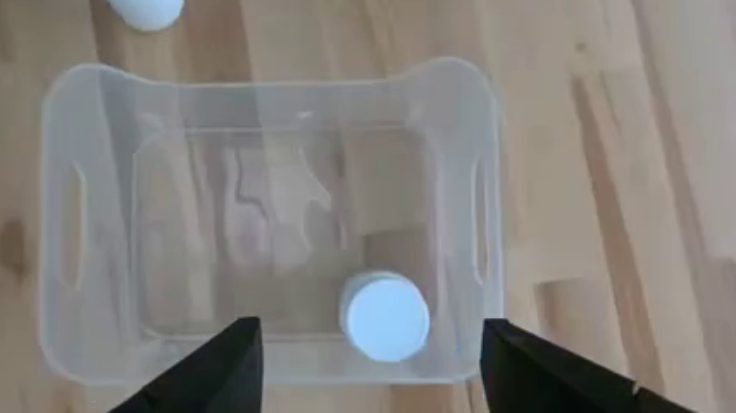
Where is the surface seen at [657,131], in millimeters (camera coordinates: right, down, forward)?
(165, -42, 334)

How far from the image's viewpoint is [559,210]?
326mm

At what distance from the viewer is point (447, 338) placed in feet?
1.028

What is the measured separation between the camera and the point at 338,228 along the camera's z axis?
1.042 feet

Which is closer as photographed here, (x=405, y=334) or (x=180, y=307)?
(x=405, y=334)

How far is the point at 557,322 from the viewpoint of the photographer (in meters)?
0.317

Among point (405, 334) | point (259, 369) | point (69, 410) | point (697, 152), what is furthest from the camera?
point (697, 152)

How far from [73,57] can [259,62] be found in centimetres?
11.0

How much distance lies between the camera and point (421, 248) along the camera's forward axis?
319 millimetres

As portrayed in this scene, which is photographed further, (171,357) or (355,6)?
(355,6)

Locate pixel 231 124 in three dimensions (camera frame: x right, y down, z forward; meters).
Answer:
(-0.079, -0.047, 0.322)

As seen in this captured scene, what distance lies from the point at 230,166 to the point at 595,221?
0.210 meters

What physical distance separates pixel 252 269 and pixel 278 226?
29 millimetres

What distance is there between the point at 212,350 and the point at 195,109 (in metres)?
0.260

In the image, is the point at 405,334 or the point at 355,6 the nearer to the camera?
the point at 405,334

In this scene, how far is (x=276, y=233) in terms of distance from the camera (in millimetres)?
315

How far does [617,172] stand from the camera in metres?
0.330

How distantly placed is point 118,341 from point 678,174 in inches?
13.09

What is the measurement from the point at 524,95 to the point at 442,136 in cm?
5.4

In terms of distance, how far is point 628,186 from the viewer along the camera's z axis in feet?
1.081

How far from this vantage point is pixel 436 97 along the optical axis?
1.079 feet

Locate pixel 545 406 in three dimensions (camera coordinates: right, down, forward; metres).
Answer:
(0.025, 0.029, 0.081)

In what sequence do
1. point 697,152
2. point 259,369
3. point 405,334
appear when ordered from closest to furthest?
point 259,369 < point 405,334 < point 697,152
